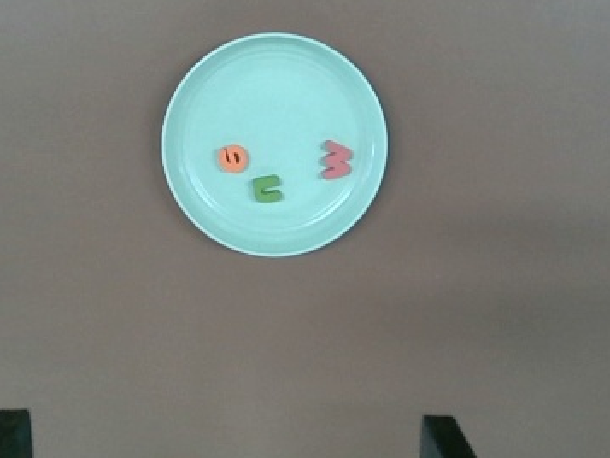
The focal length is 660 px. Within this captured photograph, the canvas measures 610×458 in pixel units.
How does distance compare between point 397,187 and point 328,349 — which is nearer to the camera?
point 397,187

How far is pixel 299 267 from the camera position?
636mm

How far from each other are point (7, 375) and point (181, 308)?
0.191m

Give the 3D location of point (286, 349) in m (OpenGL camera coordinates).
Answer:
(-0.019, -0.118, -0.659)

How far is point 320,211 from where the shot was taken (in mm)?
613

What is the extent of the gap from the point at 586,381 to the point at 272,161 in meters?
0.387

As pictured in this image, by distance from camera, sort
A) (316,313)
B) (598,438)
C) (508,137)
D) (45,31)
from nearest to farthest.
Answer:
(45,31) → (508,137) → (316,313) → (598,438)

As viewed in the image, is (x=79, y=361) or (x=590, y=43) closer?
(x=590, y=43)

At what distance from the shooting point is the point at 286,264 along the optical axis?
63.4 centimetres

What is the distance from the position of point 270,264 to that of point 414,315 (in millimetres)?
149

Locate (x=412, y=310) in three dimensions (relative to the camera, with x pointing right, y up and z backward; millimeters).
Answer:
(104, -78, -654)

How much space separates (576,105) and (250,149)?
29.9 centimetres

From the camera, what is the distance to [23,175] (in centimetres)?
59.9

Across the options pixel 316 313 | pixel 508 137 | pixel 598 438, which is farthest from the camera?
pixel 598 438

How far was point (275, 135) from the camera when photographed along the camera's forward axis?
0.594 meters

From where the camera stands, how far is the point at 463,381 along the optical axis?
677 mm

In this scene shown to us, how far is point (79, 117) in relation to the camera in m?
0.586

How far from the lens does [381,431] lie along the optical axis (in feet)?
2.262

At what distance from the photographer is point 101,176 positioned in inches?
23.73

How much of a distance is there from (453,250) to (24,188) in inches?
16.03

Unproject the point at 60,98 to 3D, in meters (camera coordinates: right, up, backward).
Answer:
(-0.221, 0.118, -0.581)

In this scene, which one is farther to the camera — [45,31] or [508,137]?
[508,137]

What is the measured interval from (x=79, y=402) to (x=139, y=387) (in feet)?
0.208
